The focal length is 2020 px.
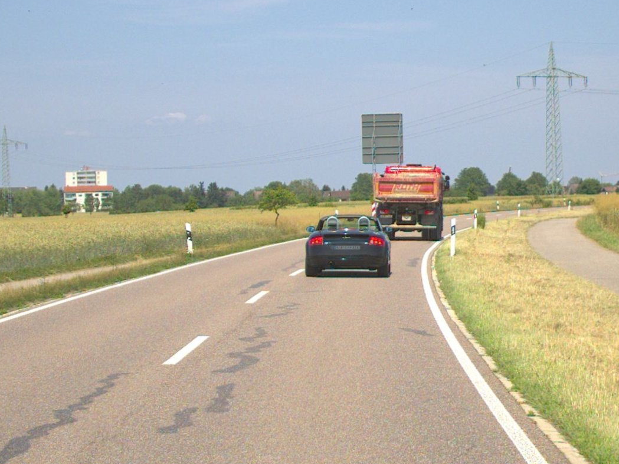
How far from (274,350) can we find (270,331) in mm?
3320

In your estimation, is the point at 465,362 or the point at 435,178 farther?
the point at 435,178

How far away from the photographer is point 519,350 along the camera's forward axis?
20.6 m

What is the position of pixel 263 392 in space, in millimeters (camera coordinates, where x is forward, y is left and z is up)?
(16539, 375, -1303)

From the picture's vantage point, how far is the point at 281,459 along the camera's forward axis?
40.0 feet

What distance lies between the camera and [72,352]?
20.7 metres

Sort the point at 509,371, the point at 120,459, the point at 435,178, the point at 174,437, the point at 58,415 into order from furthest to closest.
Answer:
the point at 435,178 → the point at 509,371 → the point at 58,415 → the point at 174,437 → the point at 120,459

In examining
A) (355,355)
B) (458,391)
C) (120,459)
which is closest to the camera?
(120,459)

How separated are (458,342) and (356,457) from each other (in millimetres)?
10618

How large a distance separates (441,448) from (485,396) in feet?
12.3

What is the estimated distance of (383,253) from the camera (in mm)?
40815

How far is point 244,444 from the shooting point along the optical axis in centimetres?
1287

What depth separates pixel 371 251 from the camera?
40.7 m

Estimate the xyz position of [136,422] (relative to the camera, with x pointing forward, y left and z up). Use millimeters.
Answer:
(14221, 1214, -1331)

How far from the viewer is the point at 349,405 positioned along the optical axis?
1538 centimetres

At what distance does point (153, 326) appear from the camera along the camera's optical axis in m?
25.0

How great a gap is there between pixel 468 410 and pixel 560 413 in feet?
2.26

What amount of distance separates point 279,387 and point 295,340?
575 cm

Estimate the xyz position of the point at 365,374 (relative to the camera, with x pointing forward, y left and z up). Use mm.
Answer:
(18176, -506, -1278)

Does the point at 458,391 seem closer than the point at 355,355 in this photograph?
Yes

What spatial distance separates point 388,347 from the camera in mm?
21742

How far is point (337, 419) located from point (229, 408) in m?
1.13

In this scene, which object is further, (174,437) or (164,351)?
(164,351)
